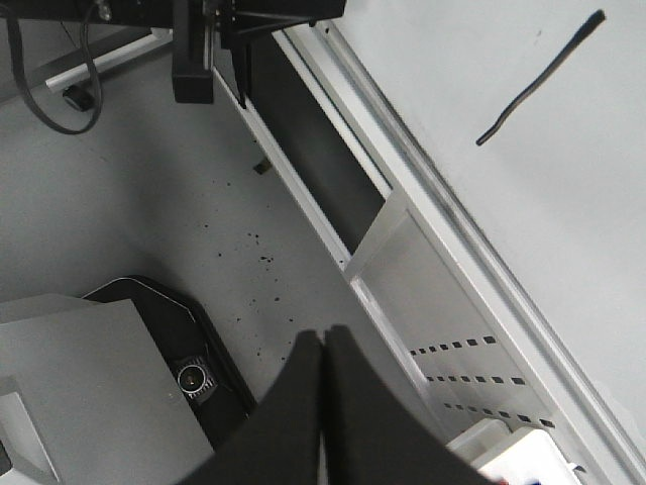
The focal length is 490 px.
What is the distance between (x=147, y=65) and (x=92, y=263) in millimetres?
531

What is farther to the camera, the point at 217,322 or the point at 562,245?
the point at 217,322

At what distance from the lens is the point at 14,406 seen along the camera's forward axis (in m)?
0.545

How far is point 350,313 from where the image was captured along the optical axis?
1126mm

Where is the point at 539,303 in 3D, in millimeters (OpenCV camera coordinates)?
(131, 44, 306)

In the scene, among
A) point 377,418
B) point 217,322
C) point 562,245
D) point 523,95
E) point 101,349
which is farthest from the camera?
point 217,322

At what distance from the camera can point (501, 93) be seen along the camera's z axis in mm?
242

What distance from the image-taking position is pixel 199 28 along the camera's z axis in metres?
0.235

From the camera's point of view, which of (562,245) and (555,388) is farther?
(555,388)

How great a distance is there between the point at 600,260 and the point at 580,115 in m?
0.075

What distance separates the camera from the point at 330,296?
113.6 cm

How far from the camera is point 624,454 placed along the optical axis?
1.087ft

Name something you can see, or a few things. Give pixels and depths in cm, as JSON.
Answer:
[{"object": "grey floor", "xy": [151, 222], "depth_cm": 116.3}]

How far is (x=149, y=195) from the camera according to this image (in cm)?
118.4

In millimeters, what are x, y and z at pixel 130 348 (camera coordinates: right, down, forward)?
(-321, 190, 814)

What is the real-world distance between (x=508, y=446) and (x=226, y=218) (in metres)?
0.882

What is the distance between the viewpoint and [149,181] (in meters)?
1.195

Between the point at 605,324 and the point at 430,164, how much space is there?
14.3cm
